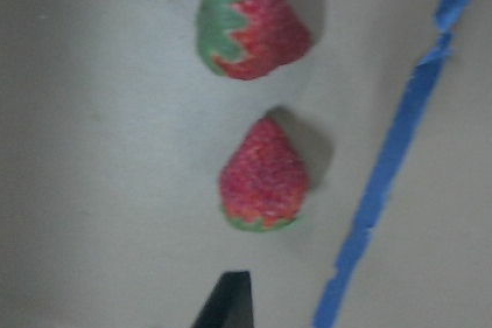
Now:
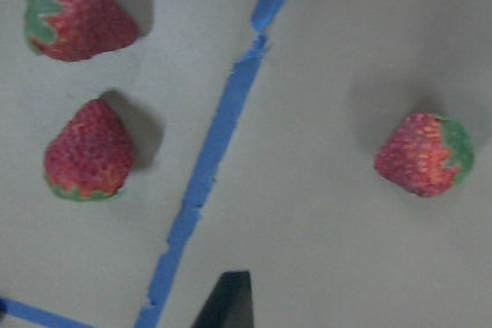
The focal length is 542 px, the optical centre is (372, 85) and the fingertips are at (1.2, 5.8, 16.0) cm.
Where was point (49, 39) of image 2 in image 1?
[236, 56]
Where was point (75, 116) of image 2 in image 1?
[246, 138]
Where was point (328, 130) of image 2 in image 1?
out of view
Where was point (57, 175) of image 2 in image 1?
[238, 205]
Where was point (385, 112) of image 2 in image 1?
out of view
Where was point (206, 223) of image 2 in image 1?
[378, 244]
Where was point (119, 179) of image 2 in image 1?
[297, 203]
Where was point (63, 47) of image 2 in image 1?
[249, 64]
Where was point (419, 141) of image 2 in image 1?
out of view
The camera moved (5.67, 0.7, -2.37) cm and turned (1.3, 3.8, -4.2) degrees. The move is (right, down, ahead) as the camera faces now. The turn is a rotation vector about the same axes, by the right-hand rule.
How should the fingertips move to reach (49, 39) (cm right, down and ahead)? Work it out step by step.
Same point in image 1: (236, 56)
Lens distortion: small
Without the rotation = (236, 56) rotated by (-1.3, -3.8, 4.2) degrees = (199, 56)
Parallax in x = 199 - 49 = 150 px
Pixels from centre = 199 - 372 = -173 px
Depth = (focal length * move right - pixels from centre * move ahead) / parallax = (542 * 5.67 - (-173) * (-2.37)) / 150 = (3073.14 - 410.01) / 150 = 2663.13 / 150 = 17.8 cm
Right of the camera = (x - centre x) * depth / focal length = (49 - 372) * 17.8 / 542 = -10.6 cm
Down from the camera = (y - centre y) * depth / focal length = (39 - 85) * 17.8 / 542 = -1.5 cm
From the fingertips = (right, down, depth) - fingertips = (-10.6, -1.5, 17.8) - (1.2, 5.8, 16.0) = (-11.8, -7.3, 1.8) cm
If I closed now, would that point be between the fingertips? no
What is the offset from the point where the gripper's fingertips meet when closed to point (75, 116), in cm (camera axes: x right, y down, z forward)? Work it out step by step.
Same point in image 1: (246, 138)
Lens distortion: small
Without the rotation = (246, 138) rotated by (-1.3, -3.8, 4.2) degrees = (203, 141)
Parallax in x = 203 - 75 = 128 px
Pixels from centre = 203 - 372 = -169 px
Depth = (focal length * move right - pixels from centre * move ahead) / parallax = (542 * 5.67 - (-169) * (-2.37)) / 128 = (3073.14 - 400.53) / 128 = 2672.61 / 128 = 20.9 cm
Right of the camera = (x - centre x) * depth / focal length = (75 - 372) * 20.9 / 542 = -11.5 cm
Down from the camera = (y - centre y) * depth / focal length = (116 - 85) * 20.9 / 542 = 1.2 cm
From the fingertips = (right, down, depth) - fingertips = (-11.5, 1.2, 20.9) - (1.2, 5.8, 16.0) = (-12.7, -4.6, 4.9) cm
If I closed now, would that point be between the fingertips? no
